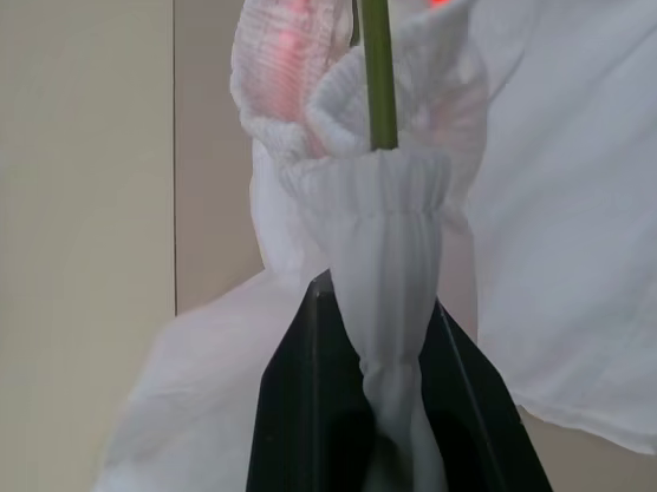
[INFO] pixel <407, 464> distance from viewpoint: 2.4 in
[INFO] distance from camera to pixel <651, 281>: 7.8 in
[INFO] straight-line distance pixel <407, 464> to pixel <167, 195>: 10.5 in
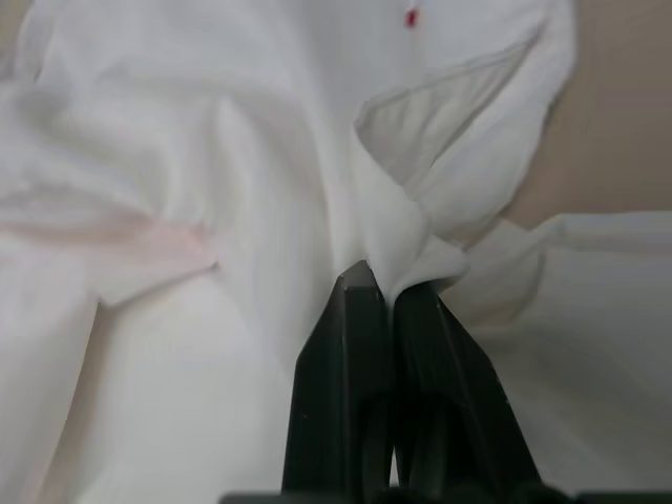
[INFO] pixel <306, 239> distance from viewpoint: 3.7 in
[INFO] distance from camera to pixel <424, 88>: 4.4 in
[INFO] straight-line distance pixel <480, 69> to pixel <421, 190>: 1.8 in
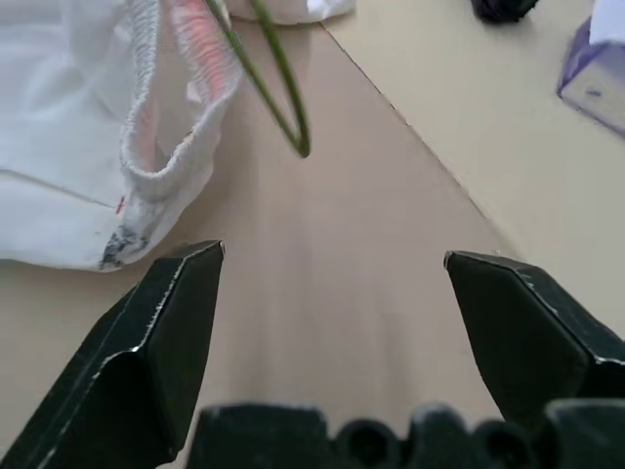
[INFO] pixel <43, 62> distance from viewpoint: 9.8 in
[INFO] distance from camera to pixel <155, 295>: 2.6 in
[INFO] straight-line distance pixel <565, 64> to pixel <347, 80>: 9.6 in
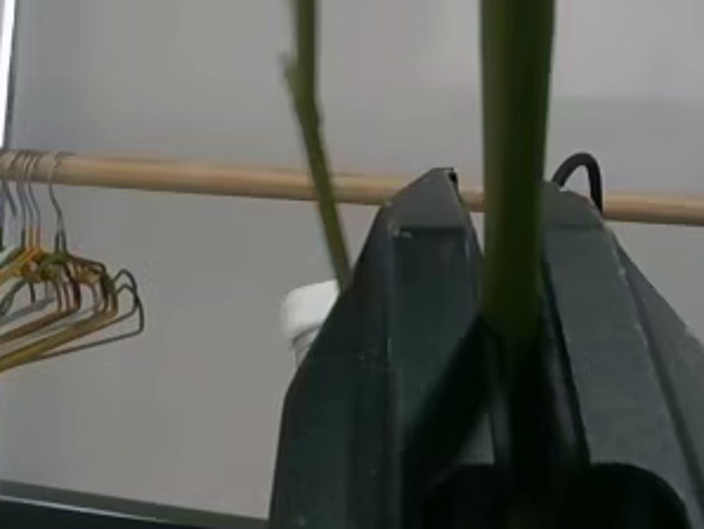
[INFO] pixel <582, 393> distance from viewpoint: 2.5 in
[INFO] distance from camera to pixel <497, 263>: 2.7 in
[INFO] straight-line distance pixel <582, 393> to pixel <199, 166>: 29.7 in
